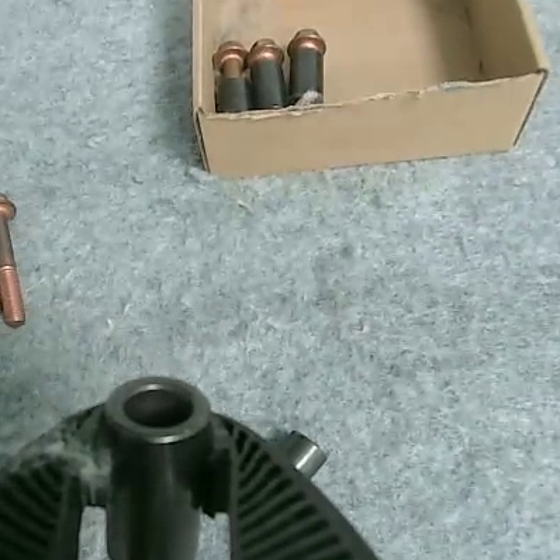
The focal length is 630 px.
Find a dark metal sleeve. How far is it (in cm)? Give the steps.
Location: (158, 415)
Opposite edges: (111, 479), (199, 478)
Span in pixels = √((199 - 111)² + (479 - 478)²) = 88 px
Actual span ≈ 1.6 cm
Distance = focal length · actual span / span in pixels = 630 · 1.6 / 88 = 11.5 cm
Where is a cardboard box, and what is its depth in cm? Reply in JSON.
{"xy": [435, 61], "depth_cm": 35.3}
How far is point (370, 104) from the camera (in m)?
0.289
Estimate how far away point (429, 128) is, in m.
0.303
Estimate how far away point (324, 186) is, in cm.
32.3
